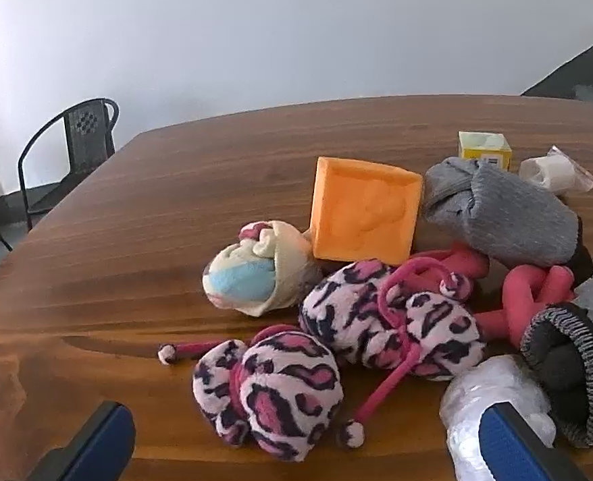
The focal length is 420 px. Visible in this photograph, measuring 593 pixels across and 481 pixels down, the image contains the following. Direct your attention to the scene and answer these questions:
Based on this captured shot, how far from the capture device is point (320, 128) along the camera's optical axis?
22.67 inches

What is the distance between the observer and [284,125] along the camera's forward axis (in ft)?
2.05

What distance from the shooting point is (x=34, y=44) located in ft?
6.13

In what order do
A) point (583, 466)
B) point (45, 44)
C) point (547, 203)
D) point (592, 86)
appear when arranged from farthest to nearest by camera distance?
point (45, 44) > point (592, 86) > point (547, 203) > point (583, 466)

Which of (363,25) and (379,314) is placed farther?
(363,25)

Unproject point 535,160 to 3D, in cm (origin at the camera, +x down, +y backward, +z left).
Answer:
(-7.5, -31.6, -20.8)

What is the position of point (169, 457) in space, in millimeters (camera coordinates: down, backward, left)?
(100, -168, 60)

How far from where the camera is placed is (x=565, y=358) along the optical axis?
13.2 cm

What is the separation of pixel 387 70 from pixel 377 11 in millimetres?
286

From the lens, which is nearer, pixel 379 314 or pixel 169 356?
pixel 379 314

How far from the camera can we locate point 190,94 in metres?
1.96

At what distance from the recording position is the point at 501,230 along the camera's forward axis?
205 mm

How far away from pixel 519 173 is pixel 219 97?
72.37 inches

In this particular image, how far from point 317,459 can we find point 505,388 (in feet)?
0.28

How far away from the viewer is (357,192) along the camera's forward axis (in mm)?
219

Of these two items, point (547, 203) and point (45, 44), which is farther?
point (45, 44)

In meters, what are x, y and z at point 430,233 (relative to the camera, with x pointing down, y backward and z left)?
(-0.007, -0.301, -0.100)

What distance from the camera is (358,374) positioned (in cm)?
19.8

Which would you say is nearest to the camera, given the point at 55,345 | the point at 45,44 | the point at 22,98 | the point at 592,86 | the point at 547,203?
the point at 547,203

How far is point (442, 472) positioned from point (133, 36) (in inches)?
87.41

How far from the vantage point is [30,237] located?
0.44 m

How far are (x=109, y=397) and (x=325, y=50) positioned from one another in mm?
1846

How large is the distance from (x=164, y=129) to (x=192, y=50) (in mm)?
1333
